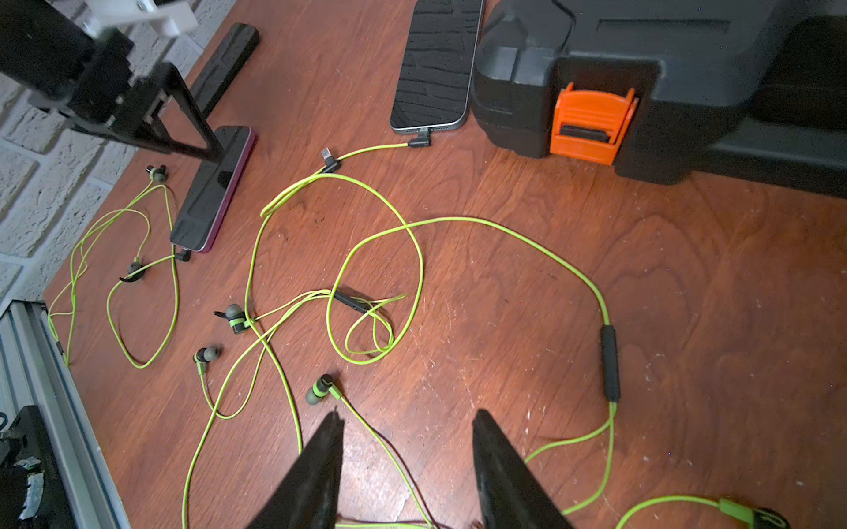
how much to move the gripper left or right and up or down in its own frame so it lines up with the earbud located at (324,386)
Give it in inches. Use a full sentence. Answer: In the gripper's own frame, pointing the fingers straight at the earbud located at (324,386) calls for a shift of 2.4in to the left and 3.1in down.
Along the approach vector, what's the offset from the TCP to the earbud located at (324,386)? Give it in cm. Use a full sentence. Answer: Ignoring sideways offset, the earbud located at (324,386) is ahead of the fingertips along the tool axis by 8.5cm.
